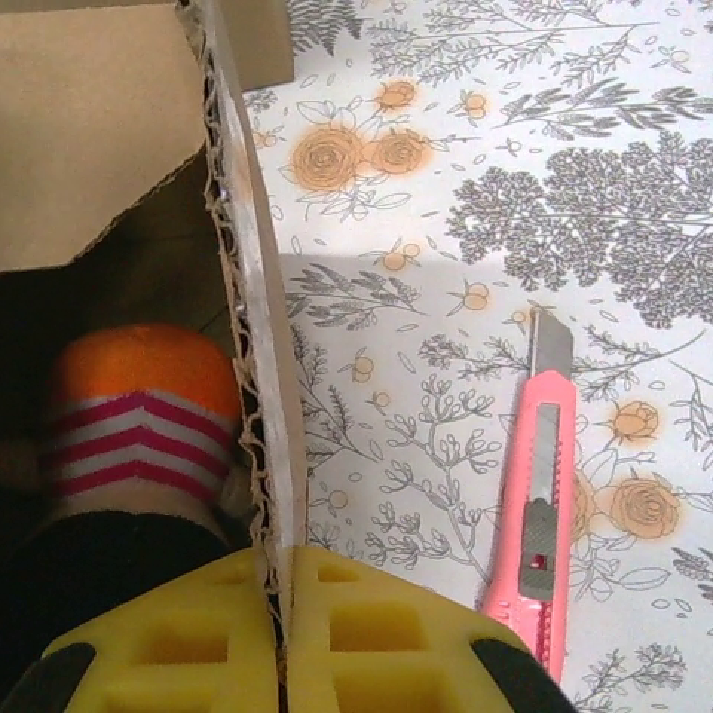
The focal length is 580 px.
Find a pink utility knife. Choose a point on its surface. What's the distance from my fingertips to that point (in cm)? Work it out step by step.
Where the fingertips would meet: pixel (282, 577), depth ≈ 9.3 cm
Pink utility knife: pixel (526, 600), depth ≈ 25.1 cm
Ahead = object depth - fingertip depth = 25.1 - 9.3 = 15.8 cm
Right of the fingertips ≈ 10.9 cm
Down from the fingertips ≈ 7.1 cm
Straight-line distance = √(ahead² + right² + down²) = √(15.8² + 10.9² + 7.1²) = 20.5 cm
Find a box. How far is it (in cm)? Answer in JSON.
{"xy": [73, 186], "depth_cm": 13.8}
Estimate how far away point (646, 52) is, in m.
0.317
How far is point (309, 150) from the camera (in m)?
0.346
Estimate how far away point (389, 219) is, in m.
0.324
